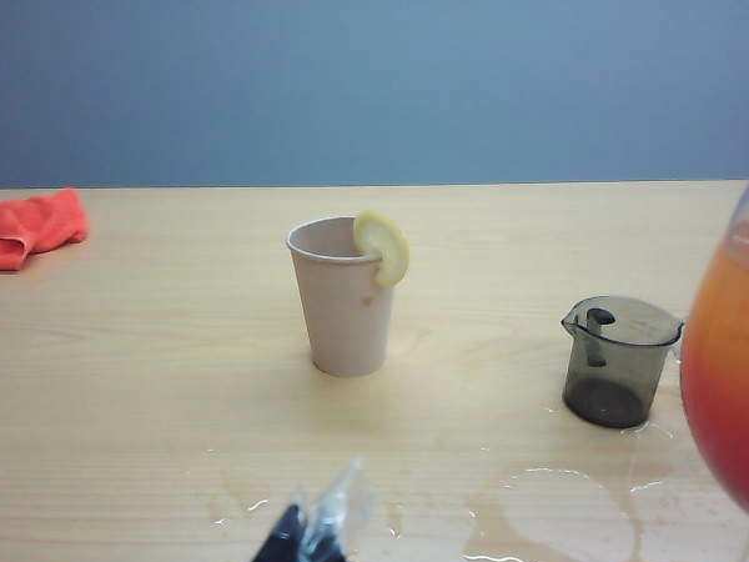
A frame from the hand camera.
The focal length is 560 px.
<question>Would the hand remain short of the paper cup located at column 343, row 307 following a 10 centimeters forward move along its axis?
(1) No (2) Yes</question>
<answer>2</answer>
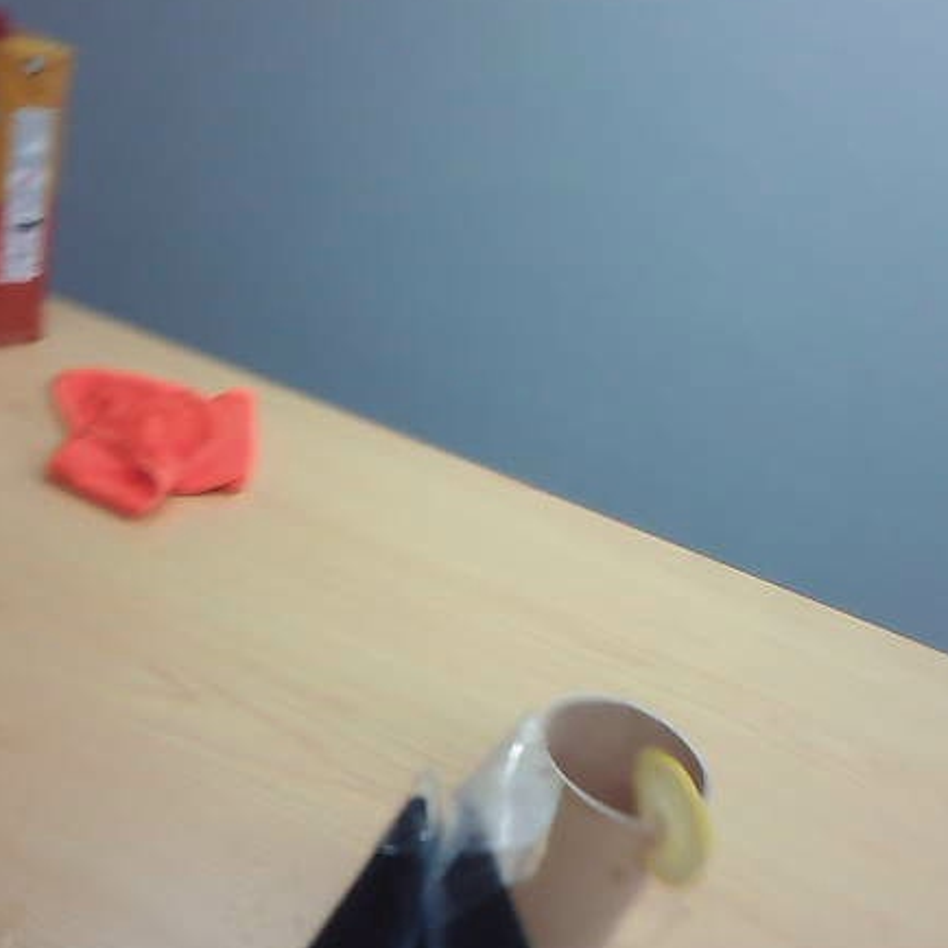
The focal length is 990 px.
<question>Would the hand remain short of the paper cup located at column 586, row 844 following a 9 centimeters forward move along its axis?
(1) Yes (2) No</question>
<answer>1</answer>
